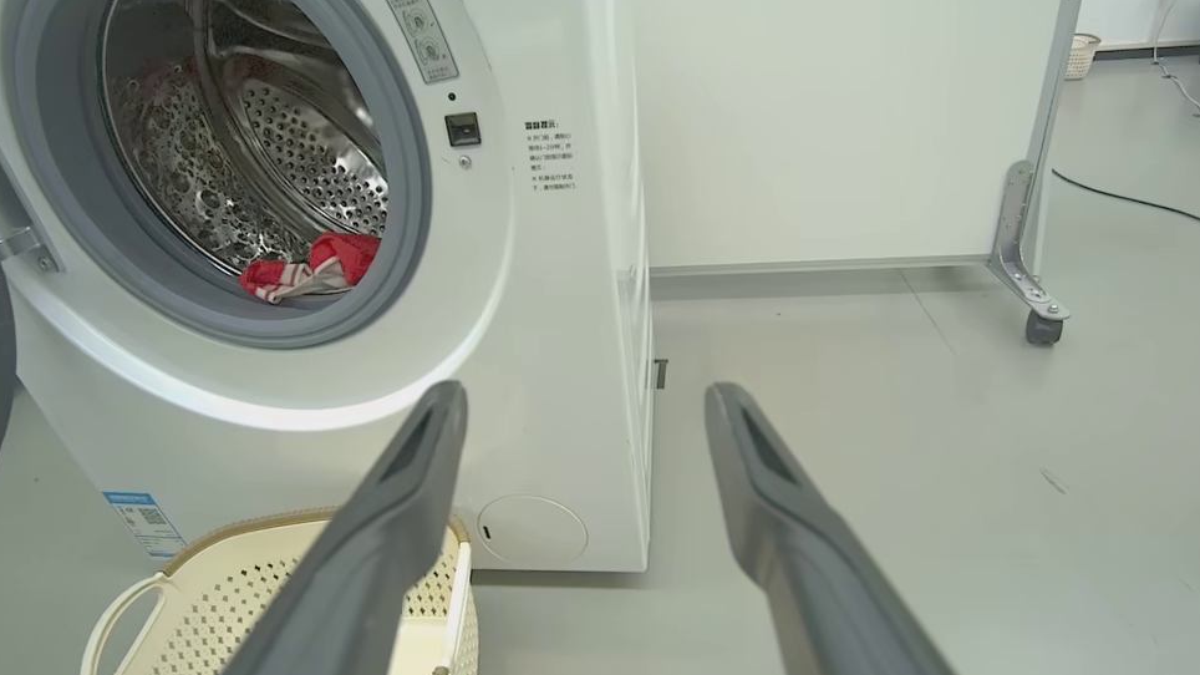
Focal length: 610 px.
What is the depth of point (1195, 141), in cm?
137.6
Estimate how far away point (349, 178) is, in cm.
75.7
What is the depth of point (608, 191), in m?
0.38
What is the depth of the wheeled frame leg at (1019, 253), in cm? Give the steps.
Actual size ≈ 23.4 cm
Endpoints: (1003, 185), (1042, 344)
Size in the image = √((1042 - 1003)² + (344 - 185)²) = 164 px
Depth = focal length × actual size / size in the image = 610 × 23.4 / 164 = 87.0 cm
